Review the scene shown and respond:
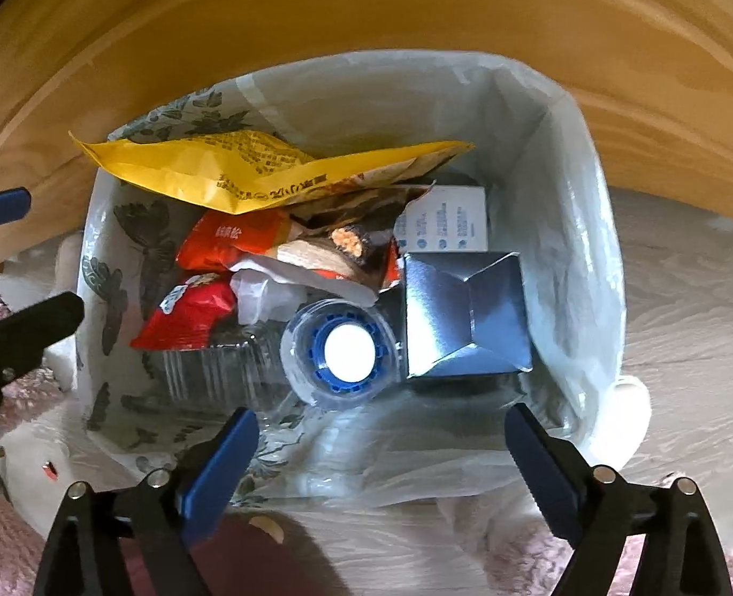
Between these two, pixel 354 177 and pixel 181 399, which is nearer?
pixel 354 177

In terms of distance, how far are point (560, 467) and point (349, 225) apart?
15.2 centimetres

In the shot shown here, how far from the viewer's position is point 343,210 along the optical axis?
180mm

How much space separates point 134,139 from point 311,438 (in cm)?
22.0

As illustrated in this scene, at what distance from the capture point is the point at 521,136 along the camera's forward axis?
0.480ft

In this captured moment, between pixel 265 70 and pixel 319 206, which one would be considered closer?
pixel 265 70

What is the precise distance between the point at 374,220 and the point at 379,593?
43.6 cm

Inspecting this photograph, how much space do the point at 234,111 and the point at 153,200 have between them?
0.089 metres

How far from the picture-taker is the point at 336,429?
0.172 meters

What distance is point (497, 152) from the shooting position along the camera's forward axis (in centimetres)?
17.5

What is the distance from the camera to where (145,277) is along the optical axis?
0.196 meters

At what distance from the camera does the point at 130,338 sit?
0.183m

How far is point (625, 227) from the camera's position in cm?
29.5

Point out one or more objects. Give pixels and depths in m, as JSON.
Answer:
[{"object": "lined bin", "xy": [604, 262], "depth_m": 0.111}]

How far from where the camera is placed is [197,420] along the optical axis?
0.191 m

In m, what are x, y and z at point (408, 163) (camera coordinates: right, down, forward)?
(0.022, -0.074, 0.170)

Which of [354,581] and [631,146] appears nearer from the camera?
[631,146]

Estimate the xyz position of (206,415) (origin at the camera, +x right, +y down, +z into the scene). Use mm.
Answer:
(-113, 80, 201)
